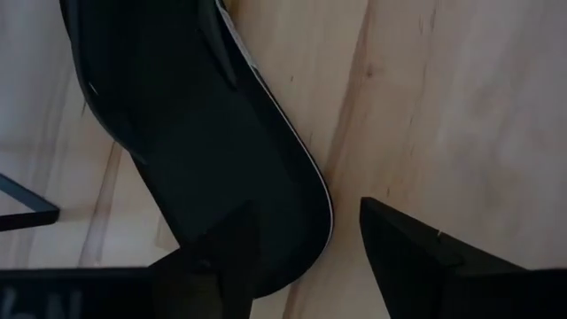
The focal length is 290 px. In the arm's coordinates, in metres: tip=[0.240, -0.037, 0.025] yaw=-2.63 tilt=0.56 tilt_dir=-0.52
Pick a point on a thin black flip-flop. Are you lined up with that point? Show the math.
Thin black flip-flop: pixel (182, 102)
Where the gripper would land: (328, 208)
Offset right in the picture ≈ -0.084 m
Offset up in the picture ≈ 0.061 m
Picture right, in the arm's axes = (cos(yaw), sin(yaw)) = (cos(-2.63), sin(-2.63)) = (-0.872, -0.490)
Picture up, in the arm's axes = (-sin(yaw), cos(yaw)) = (0.490, -0.872)
Move = offset right * picture right + offset up * picture up = -0.084 * (-0.872, -0.490) + 0.061 * (0.490, -0.872) = (0.103, -0.012) m
Goal = tip + move = (0.240, -0.037) + (0.103, -0.012) = (0.343, -0.049) m
Length of the move = sqrt(0.103^2 + (-0.012)^2) = 0.104 m
Lined up (within 0.02 m)? 0.104 >= 0.02, so no
